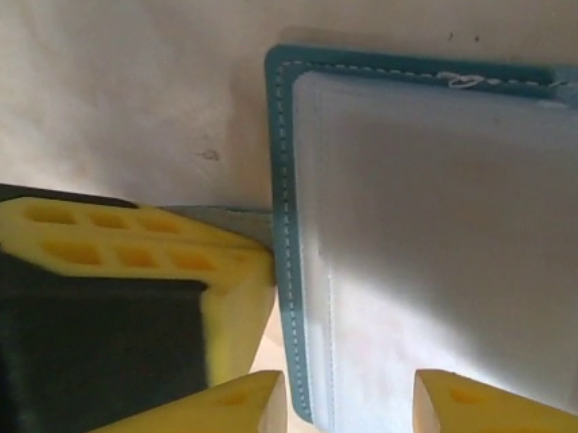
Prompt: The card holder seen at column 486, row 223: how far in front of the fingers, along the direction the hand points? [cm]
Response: Approximately 1.2 cm.

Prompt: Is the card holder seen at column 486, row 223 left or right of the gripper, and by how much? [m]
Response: Roughly 0.024 m to the right for the card holder seen at column 486, row 223.

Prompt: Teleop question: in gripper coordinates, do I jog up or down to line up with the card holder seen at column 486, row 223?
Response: For pointing at the card holder seen at column 486, row 223, the required vertical shift in the gripper frame is up.

